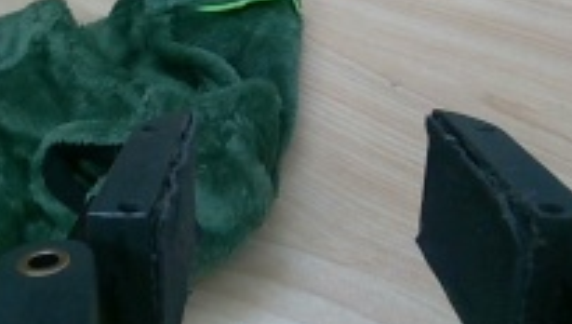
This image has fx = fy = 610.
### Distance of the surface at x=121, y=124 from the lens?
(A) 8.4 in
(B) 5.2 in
A

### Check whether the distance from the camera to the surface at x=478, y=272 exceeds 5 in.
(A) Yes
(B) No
B

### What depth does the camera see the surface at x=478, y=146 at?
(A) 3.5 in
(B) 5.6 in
A

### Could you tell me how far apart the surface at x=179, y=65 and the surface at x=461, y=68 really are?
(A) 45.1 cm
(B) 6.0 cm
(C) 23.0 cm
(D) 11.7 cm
D

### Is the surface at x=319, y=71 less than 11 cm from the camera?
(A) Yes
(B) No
B

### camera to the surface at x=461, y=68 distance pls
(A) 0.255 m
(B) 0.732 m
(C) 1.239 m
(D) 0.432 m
A

